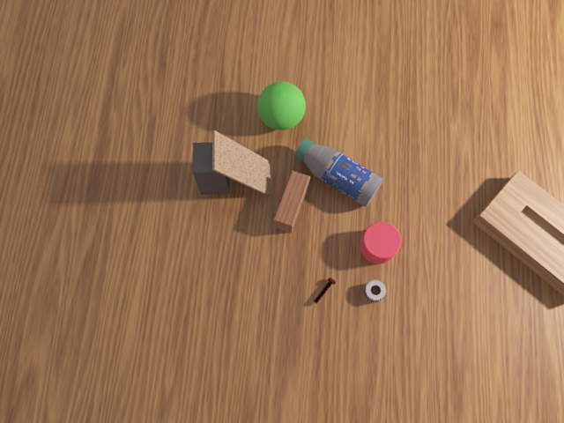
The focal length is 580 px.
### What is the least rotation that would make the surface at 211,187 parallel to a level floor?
90°

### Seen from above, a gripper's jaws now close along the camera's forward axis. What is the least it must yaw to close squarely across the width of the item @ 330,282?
52°

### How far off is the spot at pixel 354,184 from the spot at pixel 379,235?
7 cm

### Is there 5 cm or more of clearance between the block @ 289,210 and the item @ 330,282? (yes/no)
yes

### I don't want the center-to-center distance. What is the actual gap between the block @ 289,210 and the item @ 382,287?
12 cm

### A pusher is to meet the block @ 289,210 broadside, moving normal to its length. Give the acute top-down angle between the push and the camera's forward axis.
71°

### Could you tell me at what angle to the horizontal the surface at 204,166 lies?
1°

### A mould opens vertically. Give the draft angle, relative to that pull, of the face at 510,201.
90°

